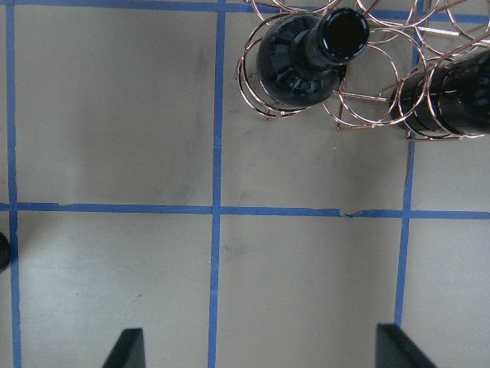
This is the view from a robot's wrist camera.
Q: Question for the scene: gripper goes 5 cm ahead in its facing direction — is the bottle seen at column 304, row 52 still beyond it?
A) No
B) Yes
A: B
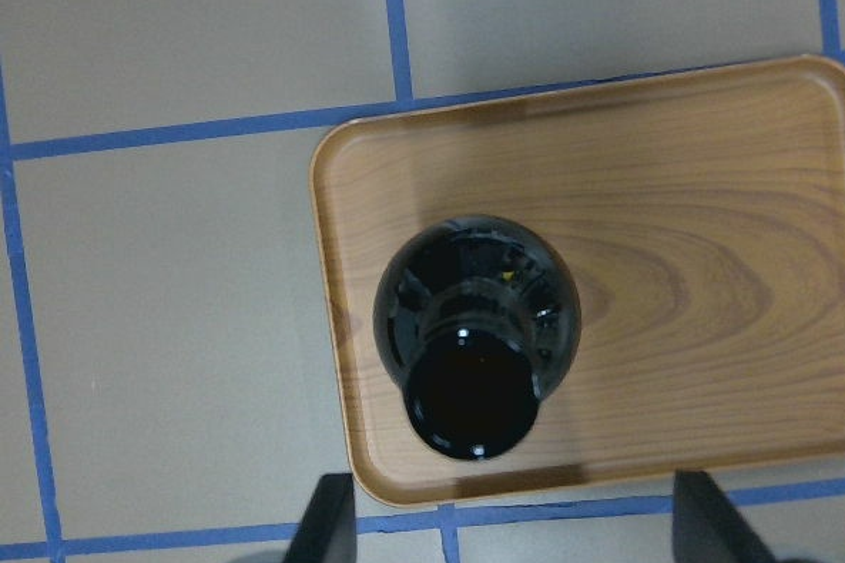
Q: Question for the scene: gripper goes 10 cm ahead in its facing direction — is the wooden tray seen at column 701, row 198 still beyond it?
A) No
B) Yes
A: B
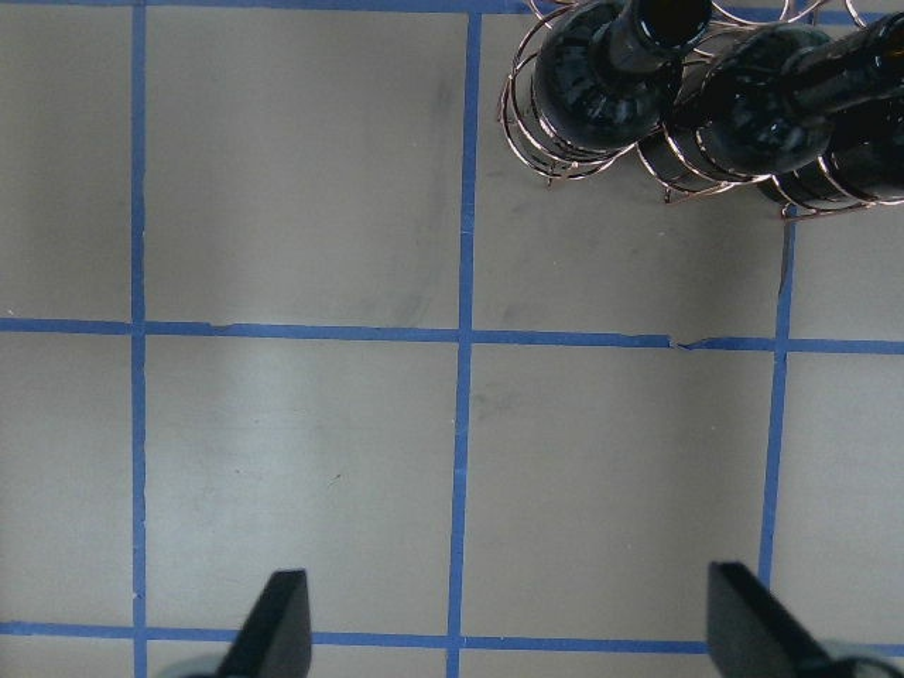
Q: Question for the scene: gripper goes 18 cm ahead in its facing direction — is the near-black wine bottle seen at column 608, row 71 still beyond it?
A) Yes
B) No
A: B
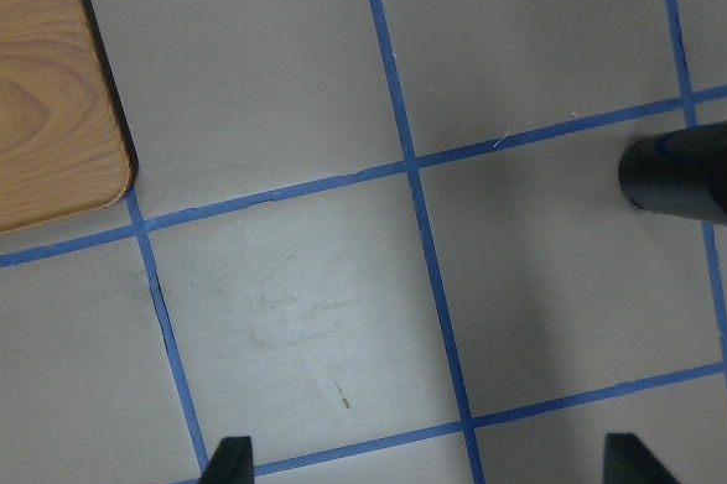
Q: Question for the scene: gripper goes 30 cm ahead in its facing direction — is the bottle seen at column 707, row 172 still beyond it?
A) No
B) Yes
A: A
